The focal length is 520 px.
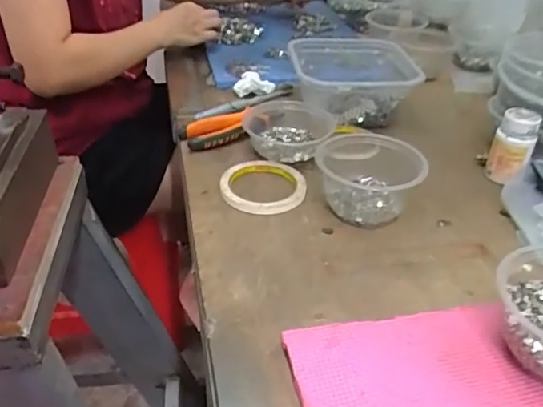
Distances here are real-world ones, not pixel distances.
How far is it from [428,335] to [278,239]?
0.574ft

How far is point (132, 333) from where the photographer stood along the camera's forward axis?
35.49 inches

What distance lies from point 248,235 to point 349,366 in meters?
0.187

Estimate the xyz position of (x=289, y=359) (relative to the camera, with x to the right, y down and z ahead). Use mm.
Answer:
(14, 120, 401)

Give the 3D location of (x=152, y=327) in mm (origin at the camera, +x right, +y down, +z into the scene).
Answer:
(-208, 216, 905)

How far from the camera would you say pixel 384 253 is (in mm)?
519

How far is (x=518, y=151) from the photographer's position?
1.962 ft

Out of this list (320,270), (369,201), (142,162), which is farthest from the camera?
(142,162)

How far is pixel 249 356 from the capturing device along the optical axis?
0.419 m

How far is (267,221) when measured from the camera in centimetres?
55.2

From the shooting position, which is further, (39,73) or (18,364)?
(39,73)

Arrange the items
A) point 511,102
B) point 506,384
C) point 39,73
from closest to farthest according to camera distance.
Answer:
point 506,384
point 511,102
point 39,73

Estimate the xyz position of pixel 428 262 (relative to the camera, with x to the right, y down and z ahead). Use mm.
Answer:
(154, 58, 509)

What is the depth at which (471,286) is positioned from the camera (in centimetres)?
47.9

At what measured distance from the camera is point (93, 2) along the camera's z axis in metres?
0.814

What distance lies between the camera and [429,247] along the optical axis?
1.728ft

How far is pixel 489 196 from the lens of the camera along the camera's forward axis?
61.0cm

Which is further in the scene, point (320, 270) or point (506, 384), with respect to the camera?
point (320, 270)

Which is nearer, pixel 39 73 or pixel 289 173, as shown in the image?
pixel 289 173

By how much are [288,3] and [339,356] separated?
2.787ft

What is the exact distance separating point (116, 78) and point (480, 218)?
636mm

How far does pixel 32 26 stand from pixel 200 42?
0.892ft

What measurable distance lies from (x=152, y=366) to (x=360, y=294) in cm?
63.6
